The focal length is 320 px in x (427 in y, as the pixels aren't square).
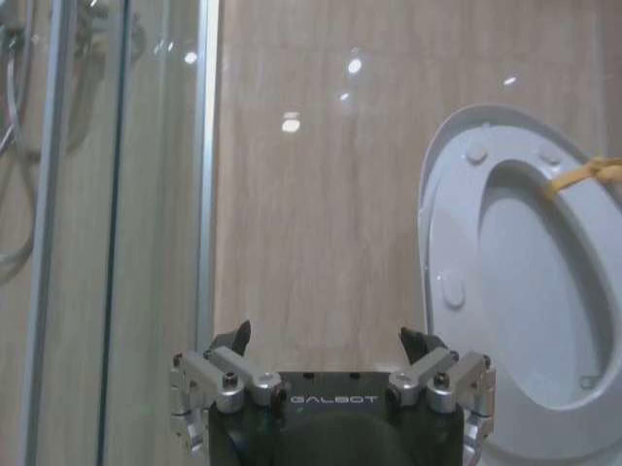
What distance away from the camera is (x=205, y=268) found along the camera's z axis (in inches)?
28.51

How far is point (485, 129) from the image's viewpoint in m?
0.575

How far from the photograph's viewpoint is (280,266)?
75.5 centimetres

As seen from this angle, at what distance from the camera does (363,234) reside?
2.540 ft

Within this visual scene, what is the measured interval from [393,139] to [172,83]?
548 millimetres

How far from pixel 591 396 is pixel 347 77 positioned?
27.10 inches

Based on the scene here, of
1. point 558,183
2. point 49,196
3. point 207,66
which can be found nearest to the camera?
point 49,196

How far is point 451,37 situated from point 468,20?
6.6cm

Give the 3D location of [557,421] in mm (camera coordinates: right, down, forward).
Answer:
(326, 183, 409)

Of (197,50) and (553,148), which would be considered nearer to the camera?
(553,148)

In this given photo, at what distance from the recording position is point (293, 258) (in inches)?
29.85

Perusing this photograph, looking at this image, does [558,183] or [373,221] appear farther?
[373,221]

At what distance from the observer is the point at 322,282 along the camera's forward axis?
2.466ft

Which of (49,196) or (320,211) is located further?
(320,211)

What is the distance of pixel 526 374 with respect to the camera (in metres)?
0.481

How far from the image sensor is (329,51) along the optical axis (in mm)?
826

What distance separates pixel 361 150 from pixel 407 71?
0.214m

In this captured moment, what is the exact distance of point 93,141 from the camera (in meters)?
0.740

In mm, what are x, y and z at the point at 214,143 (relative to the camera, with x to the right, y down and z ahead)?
(-235, -171, 759)

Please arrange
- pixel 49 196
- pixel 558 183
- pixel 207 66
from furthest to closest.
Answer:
1. pixel 207 66
2. pixel 558 183
3. pixel 49 196

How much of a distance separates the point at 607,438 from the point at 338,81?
0.728 meters

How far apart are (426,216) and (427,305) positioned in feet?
0.385

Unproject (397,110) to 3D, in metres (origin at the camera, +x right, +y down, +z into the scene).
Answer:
(0.225, -0.251, 0.822)
